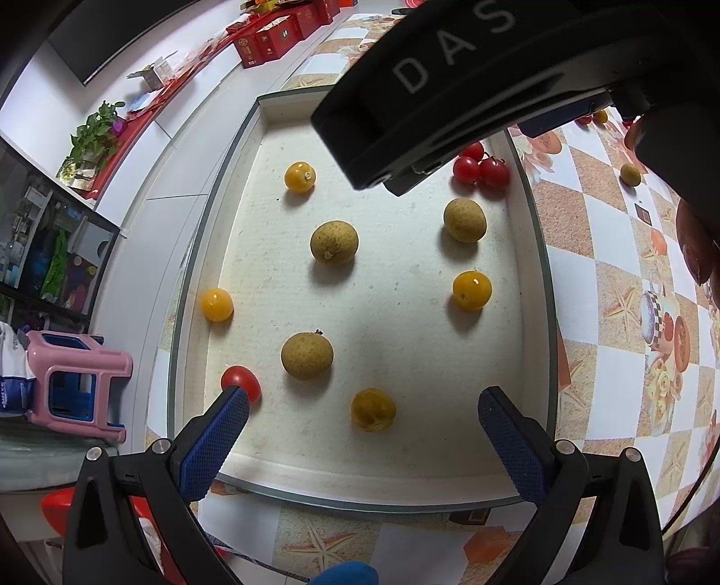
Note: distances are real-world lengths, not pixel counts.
| distance from the point at (257,198) to the point at (280,501) | 21 centimeters |
| the point at (254,124)–the point at (196,369) distance | 21 centimeters |
| the point at (257,198) z distance from camera | 19 centimeters |
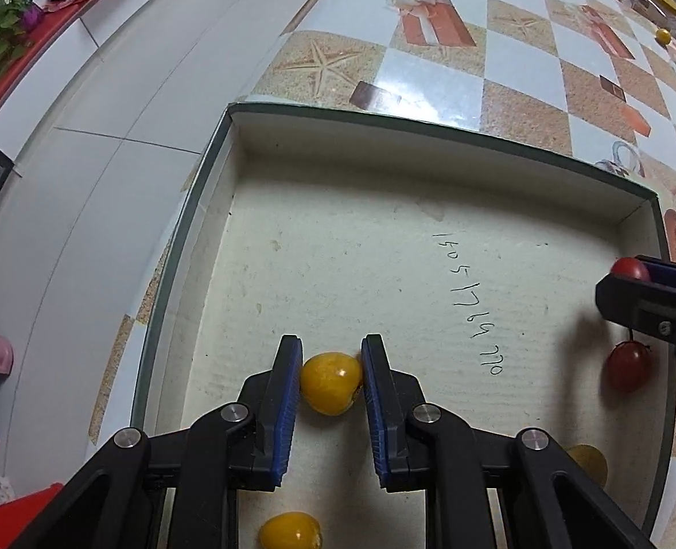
| distance from the point at (409,542) to the point at (469,231) | 13 centimeters |
| the point at (103,123)–the point at (565,349) distance | 128 centimeters |
| the point at (85,201) z distance from camera | 82 centimeters |
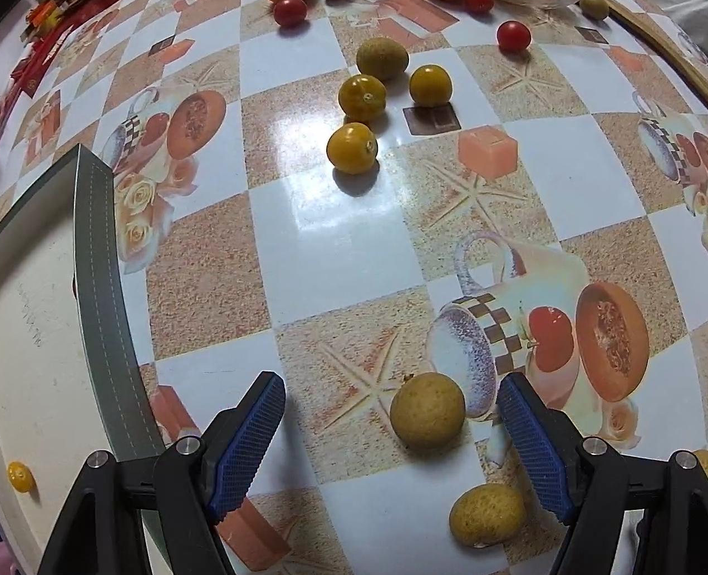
| distance from the point at (224,326) to the point at (350,38) | 18 centimeters |
| the point at (192,150)–the point at (232,540) distance | 20 centimeters |
| the point at (401,525) z distance from camera | 11 centimeters |
